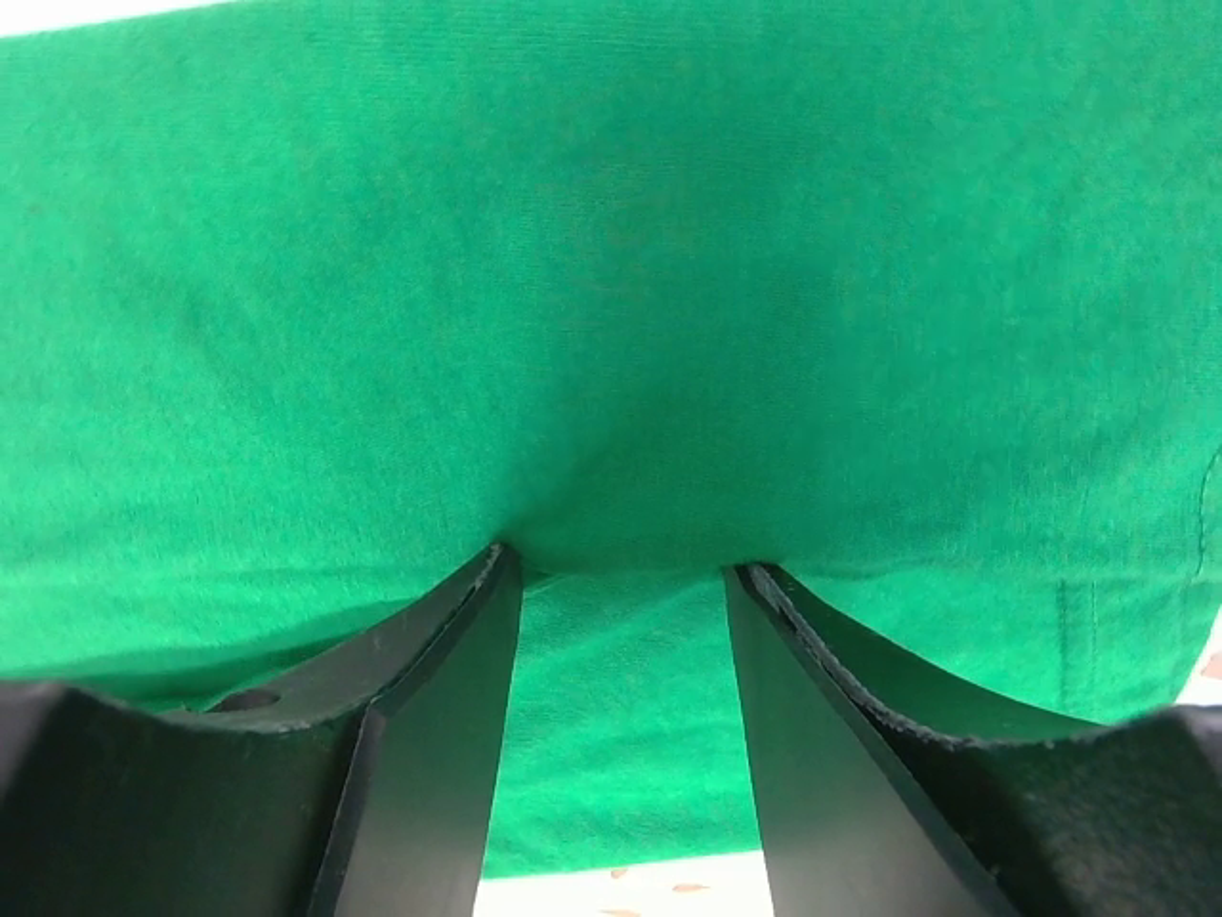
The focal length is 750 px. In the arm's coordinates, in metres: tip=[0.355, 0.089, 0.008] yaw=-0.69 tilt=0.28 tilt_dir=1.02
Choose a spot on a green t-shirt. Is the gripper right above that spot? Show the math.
Green t-shirt: pixel (611, 249)
Spot straight below the gripper: (619, 560)
Error right in the image: about -0.001 m
Error up in the image: about 0.063 m
Image right, in the arm's axes = (cos(yaw), sin(yaw)) = (cos(-0.69), sin(-0.69)) = (0.771, -0.637)
Image up, in the arm's axes = (-sin(yaw), cos(yaw)) = (0.637, 0.771)
Move = error right * image right + error up * image up = -0.001 * (0.771, -0.637) + 0.063 * (0.637, 0.771) = (0.039, 0.049) m
New position = tip + move = (0.355, 0.089) + (0.039, 0.049) = (0.394, 0.138) m
Length of the move = sqrt(0.039^2 + 0.049^2) = 0.063 m
Lined up (within 0.02 m)? 0.063 >= 0.02, so no
